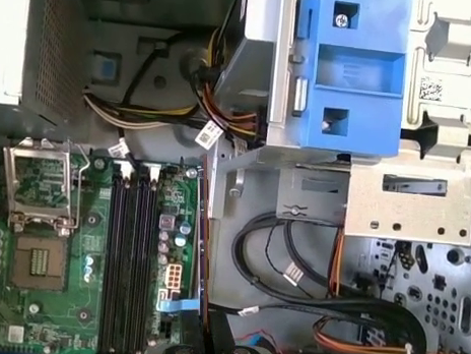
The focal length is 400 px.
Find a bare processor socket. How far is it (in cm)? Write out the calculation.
Location: (41, 254)
Edge pixels: (14, 261), (65, 265)
Apparent size = √((65 - 14)² + (265 - 261)²) = 51 px
Real size ≈ 3.9 cm
Distance from the camera = focal length × real size / apparent size = 400 × 3.9 / 51 = 30.6 cm
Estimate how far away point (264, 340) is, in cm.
29.0
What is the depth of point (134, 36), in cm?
31.9
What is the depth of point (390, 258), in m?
0.308
